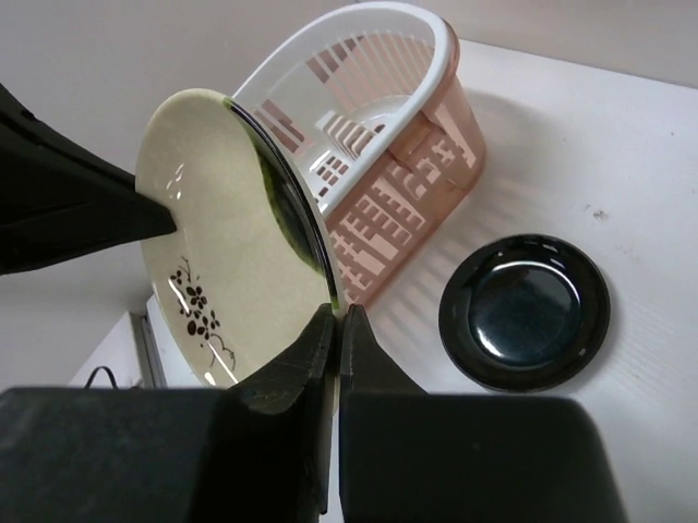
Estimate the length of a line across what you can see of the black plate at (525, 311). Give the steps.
Actual span ≈ 14.6 cm
Edge pixels: (440, 312), (609, 312)
Span in pixels = 609 - 440 = 169 px
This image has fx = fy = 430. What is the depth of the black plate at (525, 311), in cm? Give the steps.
Distance from the camera = focal length * actual span / span in pixels = 430 * 14.6 / 169 = 37.1 cm
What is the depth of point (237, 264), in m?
0.199
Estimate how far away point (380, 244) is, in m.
0.445
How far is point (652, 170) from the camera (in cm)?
38.1
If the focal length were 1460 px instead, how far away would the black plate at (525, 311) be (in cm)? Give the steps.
Distance from the camera = focal length * actual span / span in pixels = 1460 * 14.6 / 169 = 126.1 cm
